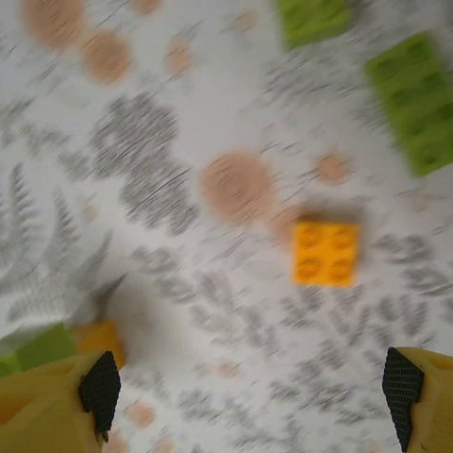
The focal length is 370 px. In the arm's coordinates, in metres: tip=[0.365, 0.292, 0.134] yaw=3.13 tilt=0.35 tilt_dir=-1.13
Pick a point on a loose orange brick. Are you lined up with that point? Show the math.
Loose orange brick: at (325, 252)
Where the gripper would land: (281, 262)
Offset right in the image ≈ 0.024 m
Offset up in the image ≈ 0.010 m
Image right, in the arm's axes = (cos(yaw), sin(yaw)) = (cos(3.13), sin(3.13)) = (-1.000, 0.012)
Image up, in the arm's axes = (-sin(yaw), cos(yaw)) = (-0.012, -1.000)
Move = offset right * image right + offset up * image up = 0.024 * (-1.000, 0.012) + 0.010 * (-0.012, -1.000) = (-0.024, -0.010) m
Target = tip + move = (0.365, 0.292) + (-0.024, -0.010) = (0.341, 0.282) m
Length of the move = sqrt((-0.024)^2 + (-0.010)^2) = 0.026 m
Lined up (within 0.02 m)? 0.026 >= 0.02, so no
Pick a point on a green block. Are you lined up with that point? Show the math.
Green block: at (32, 351)
Where the gripper would land: (281, 262)
Offset right in the image ≈ -0.112 m
Offset up in the image ≈ -0.030 m
Image right, in the arm's axes = (cos(yaw), sin(yaw)) = (cos(3.13), sin(3.13)) = (-1.000, 0.012)
Image up, in the arm's axes = (-sin(yaw), cos(yaw)) = (-0.012, -1.000)
Move = offset right * image right + offset up * image up = -0.112 * (-1.000, 0.012) + (-0.030) * (-0.012, -1.000) = (0.112, 0.029) m
Target = tip + move = (0.365, 0.292) + (0.112, 0.029) = (0.477, 0.321) m
Length of the move = sqrt(0.112^2 + 0.029^2) = 0.116 m
Lined up (within 0.02 m)? 0.116 >= 0.02, so no
